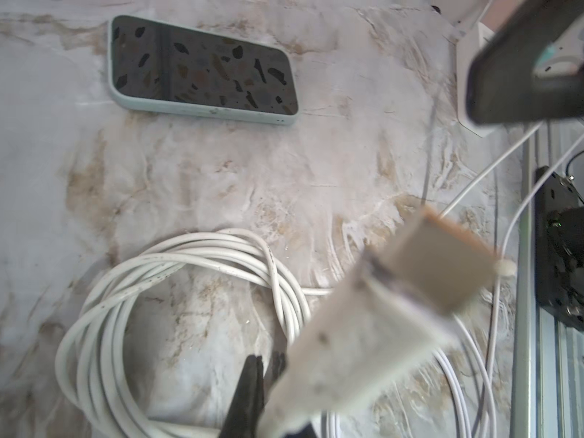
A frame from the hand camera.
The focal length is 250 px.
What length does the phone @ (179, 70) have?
14.8 centimeters.

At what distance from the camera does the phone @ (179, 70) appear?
Roughly 18.9 centimeters.

